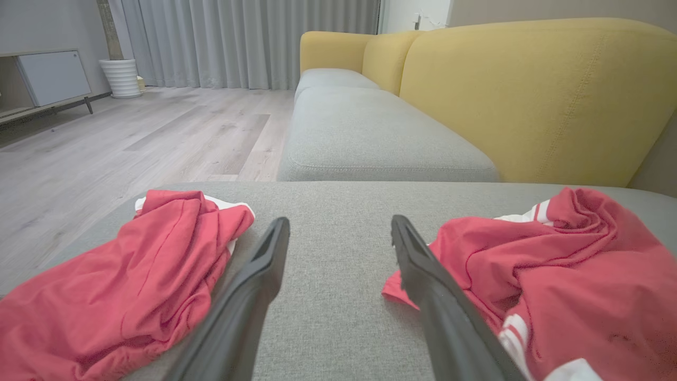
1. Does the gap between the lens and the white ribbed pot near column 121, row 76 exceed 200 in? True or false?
false
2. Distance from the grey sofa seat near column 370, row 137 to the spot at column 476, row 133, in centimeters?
37.9
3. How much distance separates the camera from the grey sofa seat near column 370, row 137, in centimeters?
67.8
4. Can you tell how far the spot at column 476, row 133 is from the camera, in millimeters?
808
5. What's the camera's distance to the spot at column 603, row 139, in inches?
21.5
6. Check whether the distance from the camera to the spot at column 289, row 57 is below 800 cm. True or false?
true
